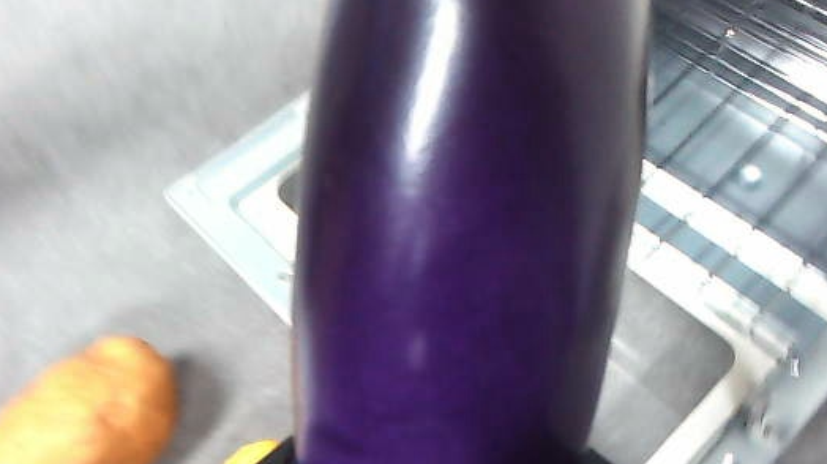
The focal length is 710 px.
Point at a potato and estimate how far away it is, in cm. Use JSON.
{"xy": [100, 412], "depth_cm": 30.7}
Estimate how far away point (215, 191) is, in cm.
41.9
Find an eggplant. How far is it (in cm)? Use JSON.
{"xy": [471, 169], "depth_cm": 7.3}
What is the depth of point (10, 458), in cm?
29.8
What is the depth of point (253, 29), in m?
0.483
